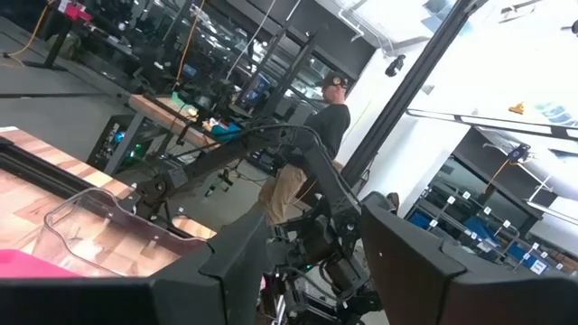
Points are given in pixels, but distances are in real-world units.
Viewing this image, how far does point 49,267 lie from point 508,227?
5648mm

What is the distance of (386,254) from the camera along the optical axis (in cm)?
8.5

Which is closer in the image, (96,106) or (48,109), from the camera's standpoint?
(48,109)

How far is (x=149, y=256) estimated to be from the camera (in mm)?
629

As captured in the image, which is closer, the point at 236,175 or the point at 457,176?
the point at 236,175

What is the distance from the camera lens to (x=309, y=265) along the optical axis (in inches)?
23.22

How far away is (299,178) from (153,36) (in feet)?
12.044

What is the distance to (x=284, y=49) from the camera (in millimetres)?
4642

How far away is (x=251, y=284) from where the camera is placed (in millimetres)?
79

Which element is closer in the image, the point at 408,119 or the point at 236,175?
the point at 236,175

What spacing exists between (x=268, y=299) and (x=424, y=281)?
0.665 m

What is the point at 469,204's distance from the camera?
4.718 m

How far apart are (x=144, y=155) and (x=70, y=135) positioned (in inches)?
33.60

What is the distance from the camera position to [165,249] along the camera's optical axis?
2.219 ft

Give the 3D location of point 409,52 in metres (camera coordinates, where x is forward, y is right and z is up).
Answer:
(4.154, 1.694, 1.608)

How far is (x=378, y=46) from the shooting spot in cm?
451.8

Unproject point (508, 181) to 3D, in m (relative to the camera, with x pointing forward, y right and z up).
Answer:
(4.626, 3.468, -0.266)

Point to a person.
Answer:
(335,125)
